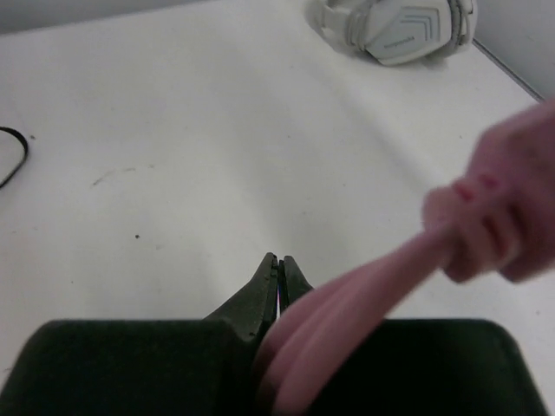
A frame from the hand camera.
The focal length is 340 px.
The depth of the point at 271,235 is 33.1 cm.
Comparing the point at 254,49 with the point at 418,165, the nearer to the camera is the point at 418,165.
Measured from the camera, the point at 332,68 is 46.8 cm away.
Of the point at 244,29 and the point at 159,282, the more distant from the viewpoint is the point at 244,29.
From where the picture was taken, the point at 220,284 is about 30.1 cm away.
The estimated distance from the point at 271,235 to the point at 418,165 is 19.8 cm.
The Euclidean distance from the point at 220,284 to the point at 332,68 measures 33.3 cm.
